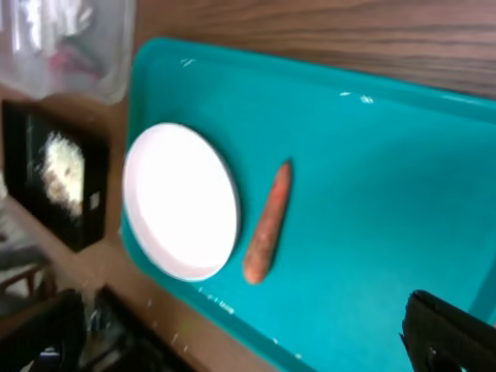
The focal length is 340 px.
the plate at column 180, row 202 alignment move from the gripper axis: 7.9 centimetres left, 11.7 centimetres down
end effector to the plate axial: 28.9 centimetres
